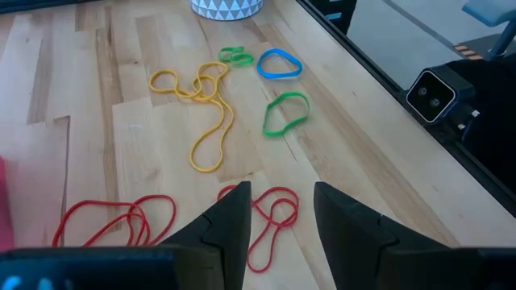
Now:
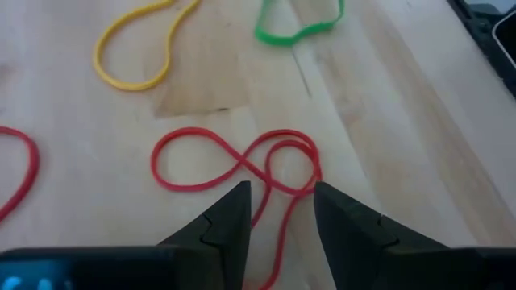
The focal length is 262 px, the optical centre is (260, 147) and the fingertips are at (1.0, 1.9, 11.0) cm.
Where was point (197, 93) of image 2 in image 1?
[237, 167]
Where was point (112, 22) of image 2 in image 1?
[195, 141]
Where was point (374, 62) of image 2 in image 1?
[332, 133]
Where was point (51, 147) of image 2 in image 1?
[180, 202]
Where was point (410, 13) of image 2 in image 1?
[355, 98]
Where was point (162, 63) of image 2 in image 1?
[219, 156]
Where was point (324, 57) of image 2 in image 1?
[302, 137]
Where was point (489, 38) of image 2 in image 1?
[407, 103]
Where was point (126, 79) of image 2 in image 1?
[204, 166]
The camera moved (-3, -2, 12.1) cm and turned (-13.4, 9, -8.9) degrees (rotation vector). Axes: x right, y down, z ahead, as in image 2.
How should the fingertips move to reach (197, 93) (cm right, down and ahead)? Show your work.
Match in image 1: (237, 167)
Lens distortion: small
With the camera's turn undone = (237, 167) rotated by (13.4, -9, 8.9) degrees = (196, 98)
Parallax in y = 98 - 93 = 5 px, too small to triangulate
Estimated depth ~ 12.2 cm
Right of the camera = (x - centre x) * depth / focal length = (197 - 260) * 12.2 / 262 = -2.9 cm
Down from the camera = (y - centre y) * depth / focal length = (93 - 147) * 12.2 / 262 = -2.5 cm
Offset = (right, down, depth) - fingertips = (-2.9, -2.5, 12.2) - (1.0, 1.9, 11.0) = (-3.9, -4.4, 1.2) cm
Is that point where the fingertips would close? no
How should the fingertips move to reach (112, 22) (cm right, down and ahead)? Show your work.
Match in image 1: (195, 141)
Lens distortion: small
With the camera's turn undone = (195, 141) rotated by (13.4, -9, 8.9) degrees = (153, 62)
Parallax in x = 153 - 112 = 41 px
Pixels from centre = 153 - 260 = -107 px
Depth = (focal length * move right - pixels from centre * move ahead) / parallax = (262 * (-3) - (-107) * 12.1) / 41 = (-786 - (-1294.7)) / 41 = 508.7 / 41 = 12.4 cm
Right of the camera = (x - centre x) * depth / focal length = (112 - 260) * 12.4 / 262 = -7.0 cm
Down from the camera = (y - centre y) * depth / focal length = (22 - 147) * 12.4 / 262 = -5.9 cm
Offset = (right, down, depth) - fingertips = (-7.0, -5.9, 12.4) - (1.0, 1.9, 11.0) = (-8.0, -7.8, 1.4) cm
Is that point where the fingertips would close? no
